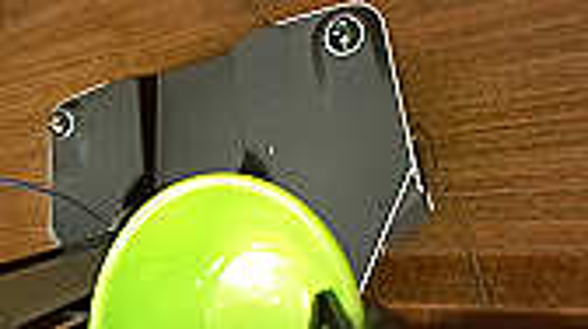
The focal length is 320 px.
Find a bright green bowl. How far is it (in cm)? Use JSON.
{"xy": [225, 257], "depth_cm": 18.2}
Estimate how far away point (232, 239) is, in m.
0.180
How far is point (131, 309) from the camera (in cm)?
14.7
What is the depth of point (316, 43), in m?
0.446
